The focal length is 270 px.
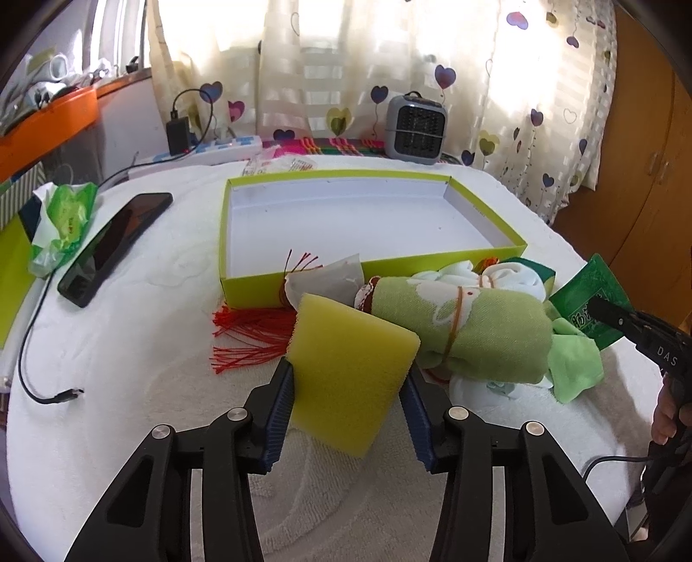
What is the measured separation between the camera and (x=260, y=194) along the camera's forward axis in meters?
0.25

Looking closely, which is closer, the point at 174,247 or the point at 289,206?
the point at 174,247

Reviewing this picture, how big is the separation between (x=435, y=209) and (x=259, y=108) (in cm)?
40.1

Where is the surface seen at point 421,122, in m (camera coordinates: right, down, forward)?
(0.139, -0.313, 0.399)

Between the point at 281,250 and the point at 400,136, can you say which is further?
the point at 400,136

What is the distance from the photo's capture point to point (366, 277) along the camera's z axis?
17.5 cm

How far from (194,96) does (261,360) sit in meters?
0.48

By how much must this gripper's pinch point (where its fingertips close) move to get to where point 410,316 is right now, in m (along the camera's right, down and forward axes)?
(0.033, -0.023, 0.000)

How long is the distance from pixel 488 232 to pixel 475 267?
0.10 meters

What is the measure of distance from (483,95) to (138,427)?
0.78 meters

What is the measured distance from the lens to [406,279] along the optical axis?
0.15 meters

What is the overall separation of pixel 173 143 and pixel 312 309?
45.1cm

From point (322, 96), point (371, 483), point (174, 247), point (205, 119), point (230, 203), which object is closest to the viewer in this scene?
point (371, 483)

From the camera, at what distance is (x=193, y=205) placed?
9.98 inches

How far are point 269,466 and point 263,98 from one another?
1.840 feet

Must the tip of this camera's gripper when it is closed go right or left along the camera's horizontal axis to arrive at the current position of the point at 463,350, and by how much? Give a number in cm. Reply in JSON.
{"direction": "right", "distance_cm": 6.0}

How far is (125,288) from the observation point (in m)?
0.17

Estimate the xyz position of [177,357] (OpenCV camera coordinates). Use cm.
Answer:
(-10.6, 4.0, 14.1)

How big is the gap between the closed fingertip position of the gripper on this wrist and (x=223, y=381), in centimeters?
7.2

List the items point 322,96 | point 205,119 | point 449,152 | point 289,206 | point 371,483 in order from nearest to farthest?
point 371,483 → point 289,206 → point 205,119 → point 322,96 → point 449,152

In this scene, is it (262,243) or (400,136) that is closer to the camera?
(262,243)

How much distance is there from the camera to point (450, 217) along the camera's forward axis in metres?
0.29

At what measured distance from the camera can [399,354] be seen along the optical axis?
0.10 m

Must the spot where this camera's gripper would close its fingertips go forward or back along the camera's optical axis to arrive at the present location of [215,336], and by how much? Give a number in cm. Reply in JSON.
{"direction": "forward", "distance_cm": 2.5}

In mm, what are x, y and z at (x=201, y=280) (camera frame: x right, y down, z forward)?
(-112, -10, 186)

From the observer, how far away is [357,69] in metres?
0.40

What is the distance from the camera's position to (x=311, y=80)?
400 mm
